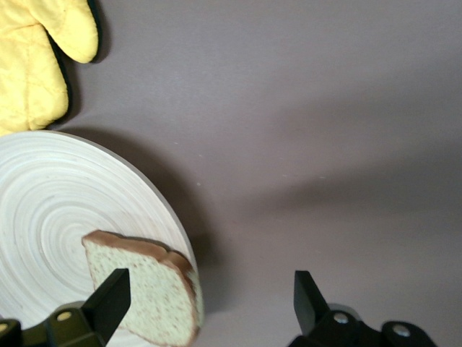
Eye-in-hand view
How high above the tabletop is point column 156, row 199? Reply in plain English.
It's 1.6 in up.

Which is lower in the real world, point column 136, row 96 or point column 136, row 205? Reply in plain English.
It's point column 136, row 96.

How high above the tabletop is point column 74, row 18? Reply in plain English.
Its height is 0.7 in.

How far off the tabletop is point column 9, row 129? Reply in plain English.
It's 0.9 in up.

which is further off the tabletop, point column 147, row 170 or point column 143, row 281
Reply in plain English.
It's point column 143, row 281.

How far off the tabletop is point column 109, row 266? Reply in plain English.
Its height is 1.4 in.

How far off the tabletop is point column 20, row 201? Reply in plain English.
Its height is 0.8 in.

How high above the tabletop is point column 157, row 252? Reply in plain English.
Its height is 1.6 in.

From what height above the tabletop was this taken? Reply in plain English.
The camera is at 10.2 in.

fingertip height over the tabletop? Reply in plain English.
The drop is 4.9 in.

